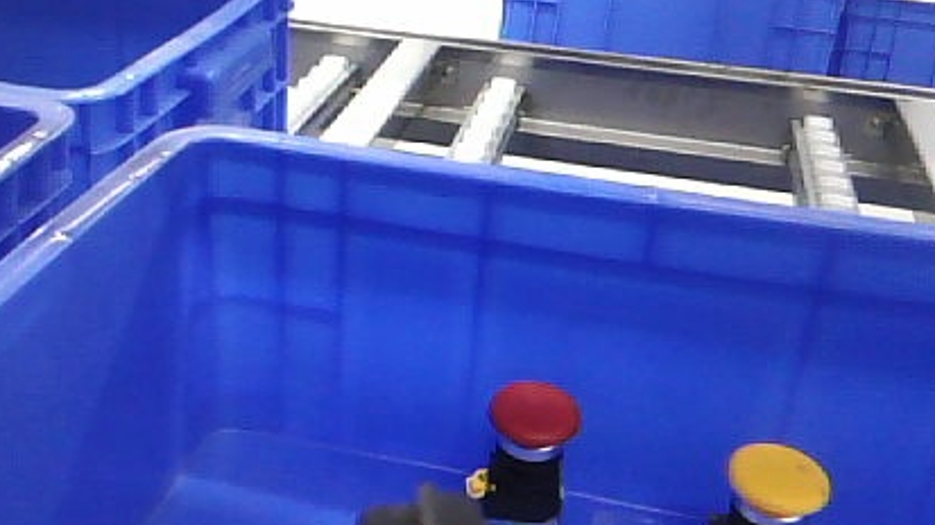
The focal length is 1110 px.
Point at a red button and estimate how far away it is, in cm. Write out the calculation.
Pixel: (537, 417)
Opposite edges: (490, 415), (580, 415)
Apparent size = 580 - 490 = 90 px
True size: about 3.7 cm
Distance = focal length * true size / apparent size = 1110 * 3.7 / 90 = 45.6 cm
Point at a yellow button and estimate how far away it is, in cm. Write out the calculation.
Pixel: (779, 480)
Opposite edges: (730, 480), (829, 480)
Apparent size = 829 - 730 = 99 px
True size: about 3.7 cm
Distance = focal length * true size / apparent size = 1110 * 3.7 / 99 = 41.5 cm
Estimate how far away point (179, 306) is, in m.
0.487
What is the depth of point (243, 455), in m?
0.526
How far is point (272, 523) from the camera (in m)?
0.490
